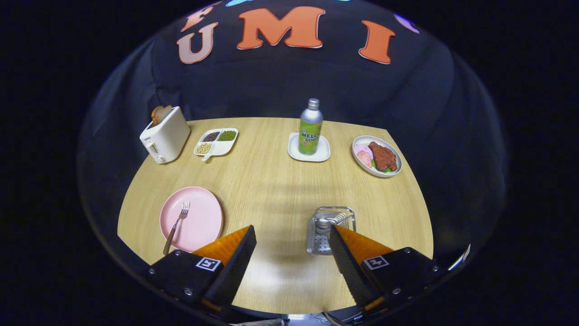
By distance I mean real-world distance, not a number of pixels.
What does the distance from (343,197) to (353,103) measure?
0.524 meters

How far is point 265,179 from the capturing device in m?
0.402

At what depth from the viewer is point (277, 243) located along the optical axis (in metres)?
0.285

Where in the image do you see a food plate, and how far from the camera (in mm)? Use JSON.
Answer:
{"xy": [377, 156], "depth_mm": 439}

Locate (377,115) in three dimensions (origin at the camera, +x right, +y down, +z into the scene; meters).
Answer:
(0.438, -0.320, 0.641)

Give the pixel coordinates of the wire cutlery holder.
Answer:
(328, 226)

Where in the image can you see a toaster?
[165, 134]

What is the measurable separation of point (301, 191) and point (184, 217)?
32.9 centimetres

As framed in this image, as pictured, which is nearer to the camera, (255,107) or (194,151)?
(194,151)

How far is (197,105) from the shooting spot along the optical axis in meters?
0.663

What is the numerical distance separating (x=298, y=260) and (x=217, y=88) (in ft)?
2.798

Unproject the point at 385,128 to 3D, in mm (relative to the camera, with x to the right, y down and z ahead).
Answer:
(521, -265, 697)

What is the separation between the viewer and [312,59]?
1.431ft

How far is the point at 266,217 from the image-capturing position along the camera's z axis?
1.075 ft

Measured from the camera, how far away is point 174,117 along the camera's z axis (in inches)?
15.69

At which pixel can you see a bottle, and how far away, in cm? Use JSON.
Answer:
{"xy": [310, 127], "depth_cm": 37.0}

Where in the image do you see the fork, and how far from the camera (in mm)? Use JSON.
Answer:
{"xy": [176, 226], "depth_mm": 270}

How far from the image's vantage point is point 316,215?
26.6 cm

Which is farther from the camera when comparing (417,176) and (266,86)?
(417,176)

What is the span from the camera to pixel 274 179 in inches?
15.96

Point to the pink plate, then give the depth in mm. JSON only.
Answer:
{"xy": [198, 213], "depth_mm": 311}

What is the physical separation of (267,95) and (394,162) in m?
0.623

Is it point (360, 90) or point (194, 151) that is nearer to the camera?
point (194, 151)
